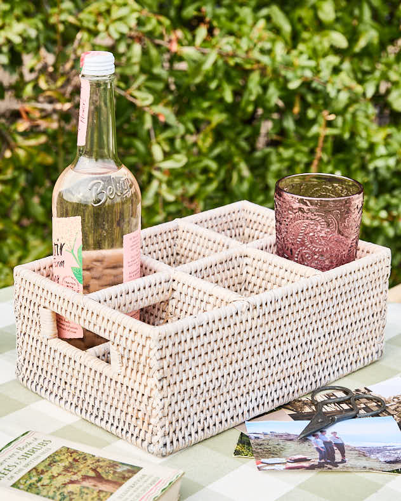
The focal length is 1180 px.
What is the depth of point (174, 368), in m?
1.07
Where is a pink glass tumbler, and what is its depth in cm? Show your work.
Location: (318, 219)
Edge pixels: (313, 174), (323, 270)
Size in the image = sqrt((323 - 313)**2 + (270 - 174)**2) = 97 px
Actual size ~ 10.3 cm
Distance from the camera = focal length * actual size / size in the image = 1180 * 10.3 / 97 = 125.3 cm
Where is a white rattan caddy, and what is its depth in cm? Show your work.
Location: (200, 330)
Edge pixels: (17, 363), (385, 297)
Size in the image = sqrt((385 - 17)**2 + (363 - 297)**2) = 374 px
Actual size ~ 36.8 cm
Distance from the camera = focal length * actual size / size in the image = 1180 * 36.8 / 374 = 116.1 cm
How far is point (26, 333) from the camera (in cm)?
119.4
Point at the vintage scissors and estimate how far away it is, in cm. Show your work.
Location: (339, 415)
Edge pixels: (299, 434), (380, 397)
Size in the image = sqrt((380 - 299)**2 + (434 - 397)**2) = 89 px
Actual size ~ 8.6 cm
Distance from the camera = focal length * actual size / size in the image = 1180 * 8.6 / 89 = 114.0 cm
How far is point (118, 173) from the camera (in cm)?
116.9
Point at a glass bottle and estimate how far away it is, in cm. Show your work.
Location: (95, 200)
Edge pixels: (87, 347), (100, 53)
Size in the image = sqrt((100 - 87)**2 + (347 - 53)**2) = 294 px
Actual size ~ 29.1 cm
Distance from the camera = focal length * actual size / size in the image = 1180 * 29.1 / 294 = 116.8 cm
